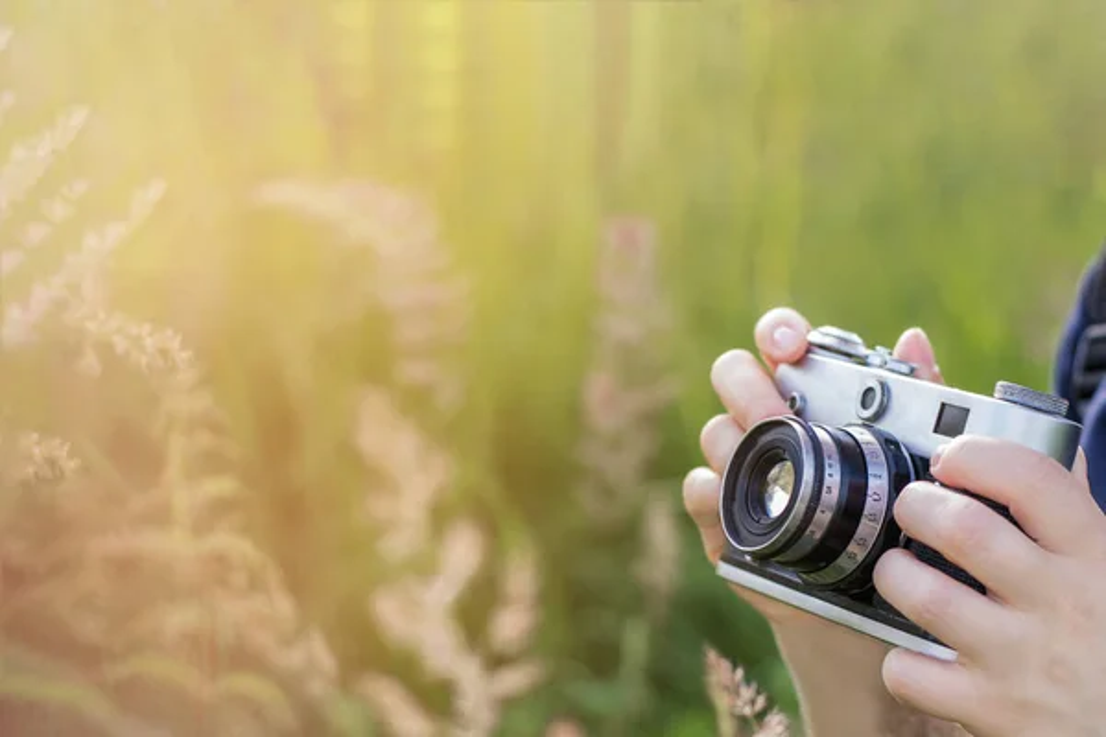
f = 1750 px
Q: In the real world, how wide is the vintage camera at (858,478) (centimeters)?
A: 12.1 cm
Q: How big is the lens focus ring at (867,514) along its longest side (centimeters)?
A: 5.1 cm
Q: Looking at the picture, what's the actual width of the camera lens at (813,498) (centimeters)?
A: 5.7 cm
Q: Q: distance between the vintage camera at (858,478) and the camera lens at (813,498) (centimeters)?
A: 1.9 cm
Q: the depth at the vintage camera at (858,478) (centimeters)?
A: 61.4 cm
